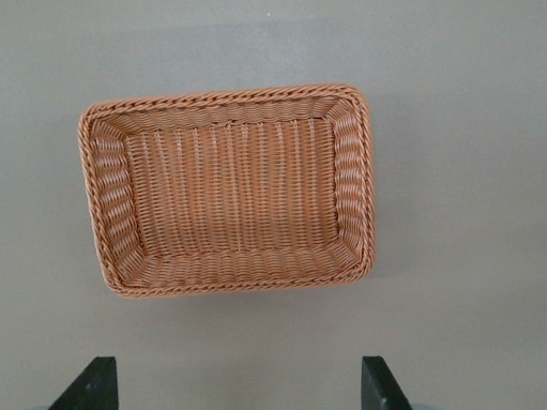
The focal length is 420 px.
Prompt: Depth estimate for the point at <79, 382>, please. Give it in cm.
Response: approximately 12.7 centimeters

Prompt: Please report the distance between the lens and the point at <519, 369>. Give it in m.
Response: approximately 0.607 meters

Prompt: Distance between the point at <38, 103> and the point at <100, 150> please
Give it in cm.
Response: approximately 12.0 centimeters

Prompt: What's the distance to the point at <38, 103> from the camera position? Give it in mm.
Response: approximately 527 millimeters

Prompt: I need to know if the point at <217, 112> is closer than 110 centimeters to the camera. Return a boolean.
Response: true

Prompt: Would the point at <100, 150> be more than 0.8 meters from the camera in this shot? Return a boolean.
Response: false

